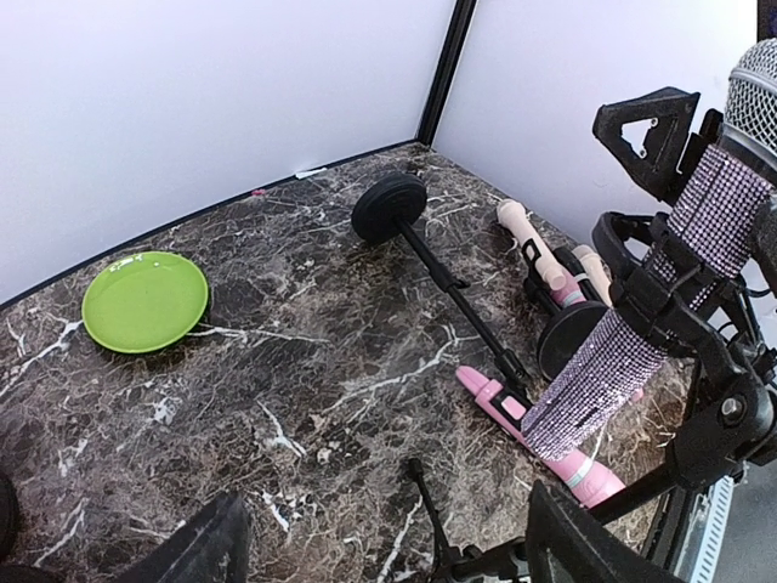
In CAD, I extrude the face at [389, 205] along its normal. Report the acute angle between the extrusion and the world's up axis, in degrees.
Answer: 88
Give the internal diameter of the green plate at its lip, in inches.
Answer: 5
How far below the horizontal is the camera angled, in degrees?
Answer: 44
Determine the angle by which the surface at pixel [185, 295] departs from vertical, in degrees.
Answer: 75
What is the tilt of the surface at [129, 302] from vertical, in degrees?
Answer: 83
